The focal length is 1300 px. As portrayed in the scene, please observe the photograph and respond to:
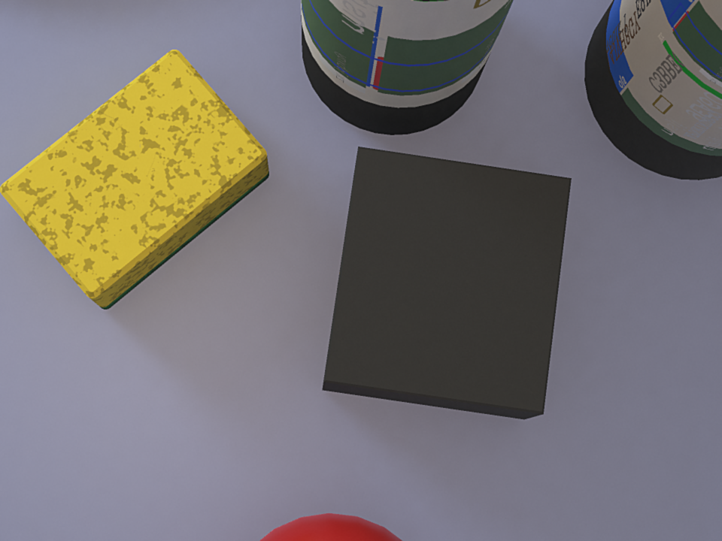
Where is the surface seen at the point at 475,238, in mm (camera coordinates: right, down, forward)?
(42, -12, 480)

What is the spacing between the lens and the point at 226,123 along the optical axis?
492 mm

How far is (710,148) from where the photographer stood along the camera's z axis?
0.485 metres

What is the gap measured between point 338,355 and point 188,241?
86mm

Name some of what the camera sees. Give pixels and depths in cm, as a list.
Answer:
- box [448, 284]: 47.7 cm

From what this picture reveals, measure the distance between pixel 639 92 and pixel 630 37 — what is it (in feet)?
0.075

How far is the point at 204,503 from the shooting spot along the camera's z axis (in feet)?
1.653

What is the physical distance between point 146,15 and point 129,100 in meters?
0.059

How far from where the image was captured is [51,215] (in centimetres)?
48.4

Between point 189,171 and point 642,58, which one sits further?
point 189,171

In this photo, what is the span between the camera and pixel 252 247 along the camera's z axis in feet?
1.709

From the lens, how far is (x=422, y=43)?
1.378 ft

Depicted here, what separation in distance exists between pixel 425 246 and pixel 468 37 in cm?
8.7

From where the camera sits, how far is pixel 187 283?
51.7cm

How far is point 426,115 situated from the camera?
508 mm

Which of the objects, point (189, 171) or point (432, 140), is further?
point (432, 140)

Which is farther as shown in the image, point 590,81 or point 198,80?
point 590,81

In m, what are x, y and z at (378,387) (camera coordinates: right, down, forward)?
(0.006, 0.042, 0.470)
